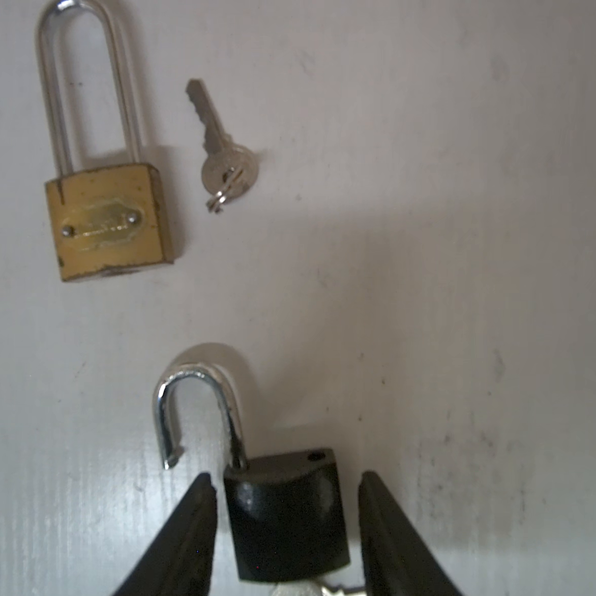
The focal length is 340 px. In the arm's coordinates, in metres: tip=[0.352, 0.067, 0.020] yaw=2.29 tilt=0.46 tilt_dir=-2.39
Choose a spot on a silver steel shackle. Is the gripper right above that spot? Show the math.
Silver steel shackle: pixel (202, 371)
Spot straight below the gripper: (284, 492)
Offset right in the picture ≈ -0.024 m
Offset up in the picture ≈ 0.030 m
Picture right, in the arm's axes = (cos(yaw), sin(yaw)) = (cos(2.29), sin(2.29)) = (-0.659, 0.752)
Picture up, in the arm's axes = (-sin(yaw), cos(yaw)) = (-0.752, -0.659)
Move = offset right · picture right + offset up · picture up = -0.024 · (-0.659, 0.752) + 0.030 · (-0.752, -0.659) = (-0.007, -0.038) m
Target = tip + move = (0.352, 0.067) + (-0.007, -0.038) = (0.345, 0.029) m
Distance to move = √((-0.007)² + (-0.038)²) = 0.039 m
Lined up (within 0.02 m)? 0.039 ≥ 0.02, so no
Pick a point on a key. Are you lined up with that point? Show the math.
Key: pixel (230, 179)
Spot straight below the gripper: (284, 492)
Offset right in the picture ≈ -0.013 m
Offset up in the picture ≈ 0.079 m
Picture right, in the arm's axes = (cos(yaw), sin(yaw)) = (cos(2.29), sin(2.29)) = (-0.659, 0.752)
Picture up, in the arm's axes = (-sin(yaw), cos(yaw)) = (-0.752, -0.659)
Move = offset right · picture right + offset up · picture up = -0.013 · (-0.659, 0.752) + 0.079 · (-0.752, -0.659) = (-0.051, -0.062) m
Target = tip + move = (0.352, 0.067) + (-0.051, -0.062) = (0.301, 0.005) m
Distance to move = √((-0.051)² + (-0.062)²) = 0.080 m
Lined up (within 0.02 m)? 0.080 ≥ 0.02, so no
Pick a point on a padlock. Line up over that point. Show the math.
Padlock: pixel (111, 232)
Spot straight below the gripper: (284, 492)
Offset right in the picture ≈ -0.047 m
Offset up in the picture ≈ 0.068 m
Picture right, in the arm's axes = (cos(yaw), sin(yaw)) = (cos(2.29), sin(2.29)) = (-0.659, 0.752)
Picture up, in the arm's axes = (-sin(yaw), cos(yaw)) = (-0.752, -0.659)
Move = offset right · picture right + offset up · picture up = -0.047 · (-0.659, 0.752) + 0.068 · (-0.752, -0.659) = (-0.020, -0.080) m
Target = tip + move = (0.352, 0.067) + (-0.020, -0.080) = (0.332, -0.013) m
Distance to move = √((-0.020)² + (-0.080)²) = 0.082 m
Lined up before the move (within 0.02 m)? 0.082 ≥ 0.02, so no
